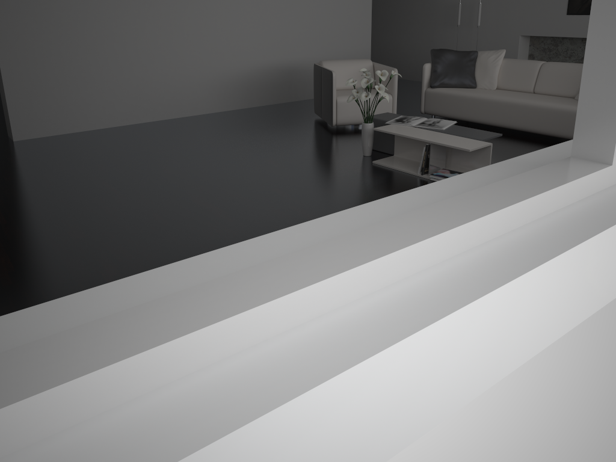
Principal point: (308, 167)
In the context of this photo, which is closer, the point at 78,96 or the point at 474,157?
the point at 474,157

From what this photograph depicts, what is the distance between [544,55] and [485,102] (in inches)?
113

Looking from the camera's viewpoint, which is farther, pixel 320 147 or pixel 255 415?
pixel 320 147

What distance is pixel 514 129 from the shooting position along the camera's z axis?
18.3ft

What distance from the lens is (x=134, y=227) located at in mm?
3373

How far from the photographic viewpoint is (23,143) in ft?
18.2

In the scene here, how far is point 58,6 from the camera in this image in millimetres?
5604

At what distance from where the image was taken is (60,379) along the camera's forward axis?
24.0 inches

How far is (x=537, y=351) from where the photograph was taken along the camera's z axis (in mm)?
2100

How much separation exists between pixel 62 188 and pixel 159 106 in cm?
257

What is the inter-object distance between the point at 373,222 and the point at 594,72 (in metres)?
0.72

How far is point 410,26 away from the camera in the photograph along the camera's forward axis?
9.51m

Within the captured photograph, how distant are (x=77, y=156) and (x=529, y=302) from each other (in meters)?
4.32

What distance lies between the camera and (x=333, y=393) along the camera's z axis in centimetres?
139

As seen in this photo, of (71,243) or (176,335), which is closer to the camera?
(176,335)

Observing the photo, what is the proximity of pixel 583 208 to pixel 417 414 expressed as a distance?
2.79 feet

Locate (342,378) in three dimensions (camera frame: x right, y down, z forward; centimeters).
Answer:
(9, 56, 140)

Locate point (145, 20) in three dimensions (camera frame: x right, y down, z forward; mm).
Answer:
(-1899, -1719, 6181)

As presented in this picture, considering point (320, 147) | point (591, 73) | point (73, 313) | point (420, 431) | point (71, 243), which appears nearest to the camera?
point (73, 313)

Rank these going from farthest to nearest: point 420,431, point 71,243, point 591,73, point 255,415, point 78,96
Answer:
point 78,96, point 71,243, point 420,431, point 591,73, point 255,415

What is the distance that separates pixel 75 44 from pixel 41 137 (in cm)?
108

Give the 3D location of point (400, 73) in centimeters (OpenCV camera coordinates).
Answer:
(174, -176, 990)

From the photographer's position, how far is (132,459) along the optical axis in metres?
0.57
